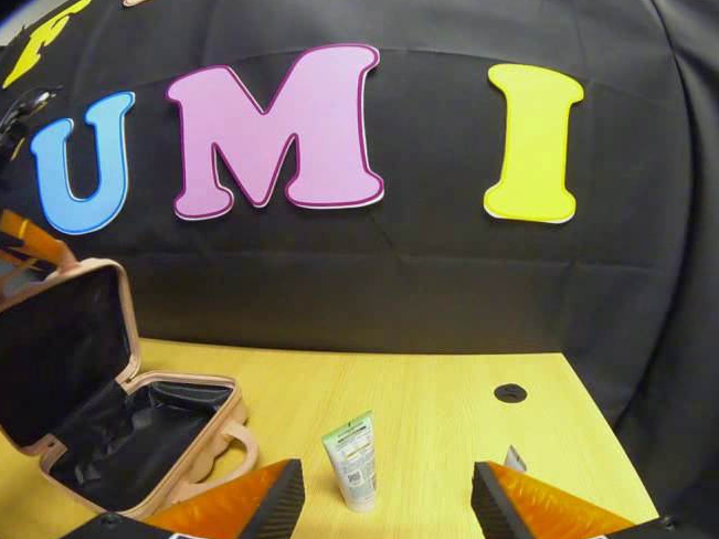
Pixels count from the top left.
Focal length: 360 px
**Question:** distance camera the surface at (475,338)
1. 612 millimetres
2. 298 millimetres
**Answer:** 1. 612 millimetres

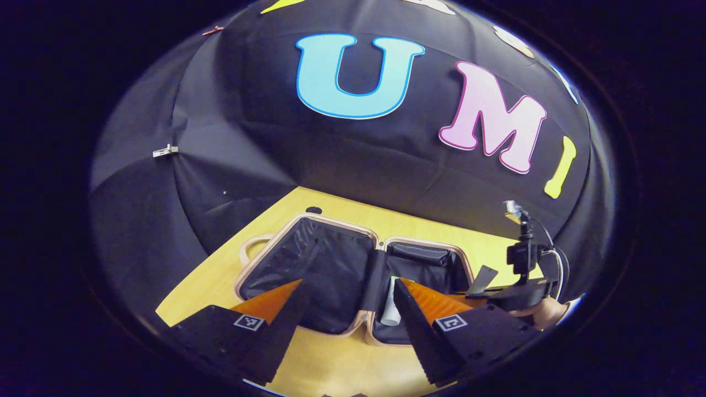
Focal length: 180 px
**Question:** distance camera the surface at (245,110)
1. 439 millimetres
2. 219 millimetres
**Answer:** 1. 439 millimetres

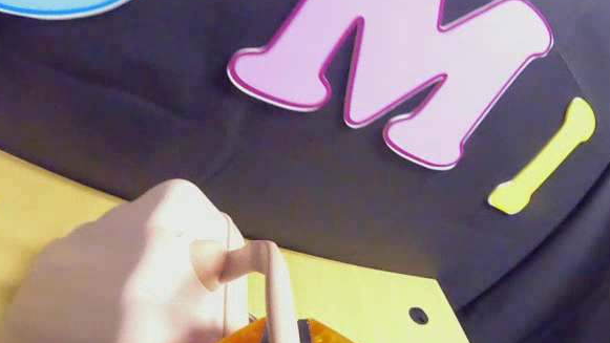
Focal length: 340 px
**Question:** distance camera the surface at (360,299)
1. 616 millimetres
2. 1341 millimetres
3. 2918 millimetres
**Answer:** 1. 616 millimetres

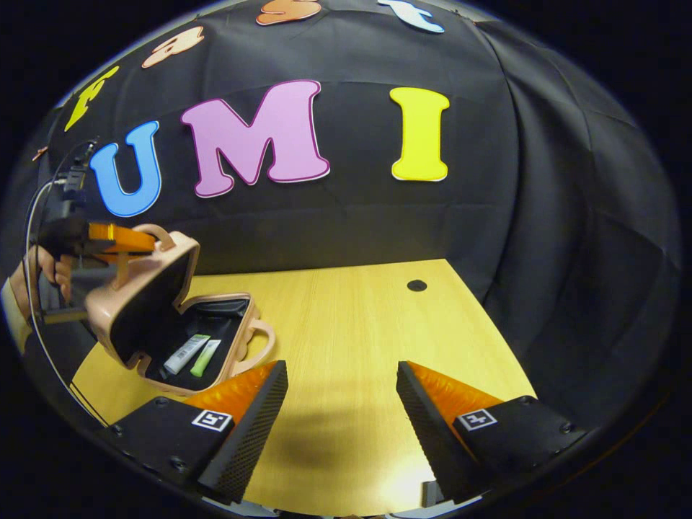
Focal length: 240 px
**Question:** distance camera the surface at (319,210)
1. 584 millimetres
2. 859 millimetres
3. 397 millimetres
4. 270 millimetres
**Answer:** 1. 584 millimetres

